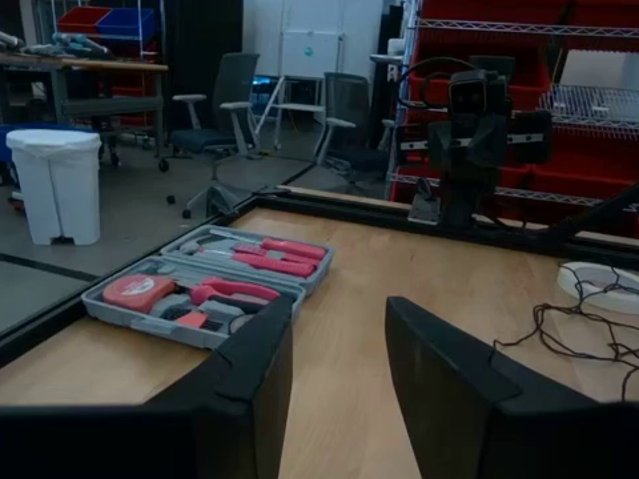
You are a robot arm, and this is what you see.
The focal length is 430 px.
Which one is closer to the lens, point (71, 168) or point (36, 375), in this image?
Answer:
Point (36, 375).
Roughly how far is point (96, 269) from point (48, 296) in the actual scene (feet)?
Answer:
1.0 feet.
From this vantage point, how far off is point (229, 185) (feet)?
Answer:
11.2 feet.
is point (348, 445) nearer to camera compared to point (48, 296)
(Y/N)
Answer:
Y.
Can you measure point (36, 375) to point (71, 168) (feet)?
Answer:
7.4 feet.
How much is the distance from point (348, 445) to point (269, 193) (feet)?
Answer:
2.0 feet.
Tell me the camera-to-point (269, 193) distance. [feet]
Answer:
2.8 feet.
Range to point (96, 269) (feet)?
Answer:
7.1 feet.
